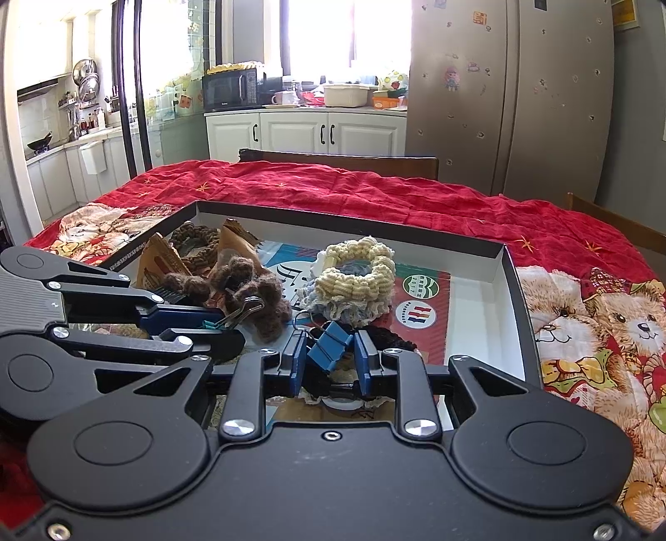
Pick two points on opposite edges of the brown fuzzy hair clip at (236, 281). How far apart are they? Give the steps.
True size ~ 3.5 cm
Endpoints: (224, 304), (250, 258)
Size in the image = sqrt((250 - 224)**2 + (304 - 258)**2) = 53 px
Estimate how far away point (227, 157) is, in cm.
194.6
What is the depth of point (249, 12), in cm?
168.5
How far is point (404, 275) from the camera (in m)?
0.252
